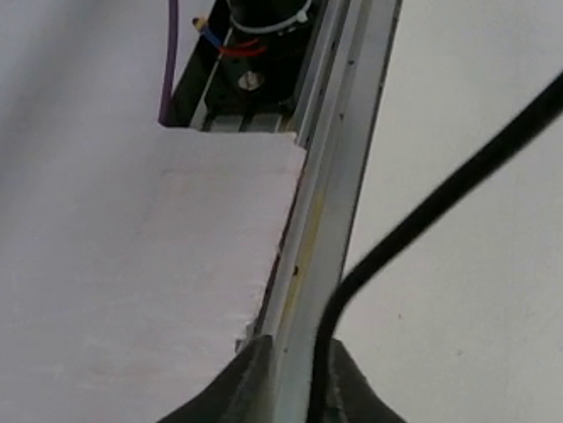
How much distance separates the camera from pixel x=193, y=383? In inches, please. 13.9 inches
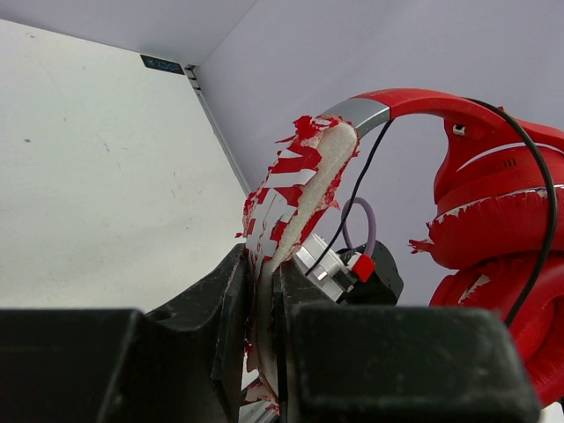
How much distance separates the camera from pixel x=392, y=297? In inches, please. 14.3 inches
